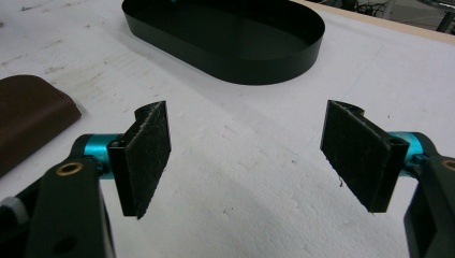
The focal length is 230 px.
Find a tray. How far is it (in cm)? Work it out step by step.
Pixel: (231, 41)
Endpoints: (147, 42), (321, 42)
Size in the image = 321 − 147 = 174 px
Actual size ≈ 21.2 cm
Depth = focal length × actual size ÷ size in the image = 230 × 21.2 ÷ 174 = 28.0 cm
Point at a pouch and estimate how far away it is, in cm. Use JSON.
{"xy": [27, 117], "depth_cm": 18.5}
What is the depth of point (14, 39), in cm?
33.9
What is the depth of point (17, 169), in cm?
18.4
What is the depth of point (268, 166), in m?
0.17
